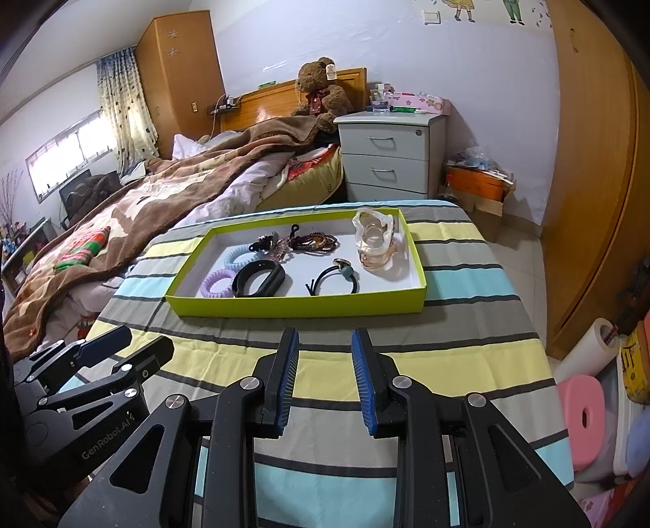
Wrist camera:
Need depth of the striped cloth at pixel <467, 349> from the camera. Answer: 18.2 centimeters
Find the depth of the bead at pixel <347, 271>. Answer: 26.6 centimeters
Camera-to-lime-green tray at pixel <284, 311> range? Answer: 23.2 centimeters
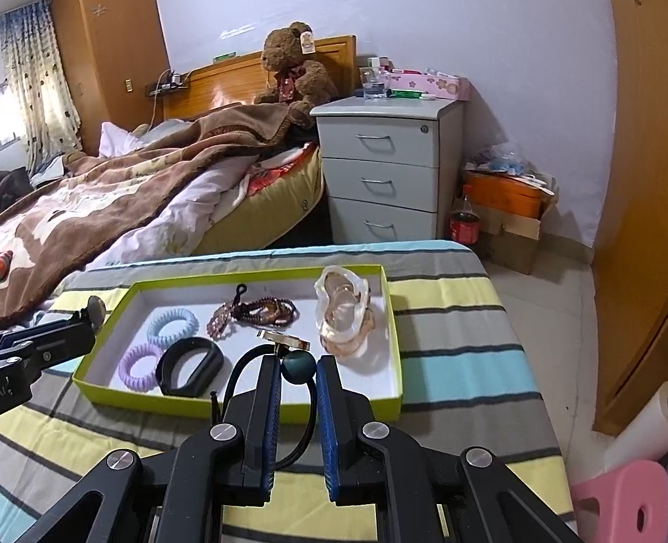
Need depth of point <423, 340> from the camera. Answer: 28.1 centimeters
Find the depth of point <189, 393>. Answer: 23.3 centimeters
Camera-to-point <324, 216> range? Answer: 123.9 centimeters
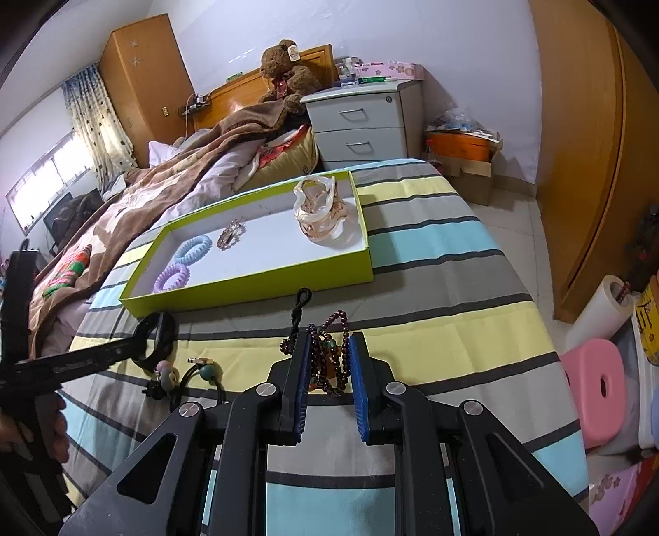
Need depth of point <267, 292> from the camera. Answer: 20.2 centimeters
Find the depth of the black wristband at pixel <160, 337>. Answer: 18.7 centimeters
Camera-to-lime-green tray at pixel <246, 288> range? Answer: 19.8 centimeters
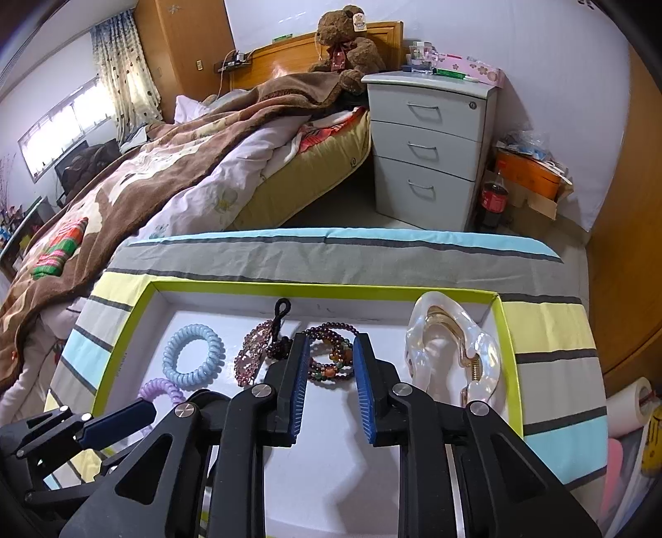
Need depth of point <389, 190> from the camera. Answer: 92.2 centimeters
Find the depth of the white tray at pixel <331, 455>. Answer: 12.0 centimeters
Camera-to-point <348, 138> range? Answer: 76.2 centimeters
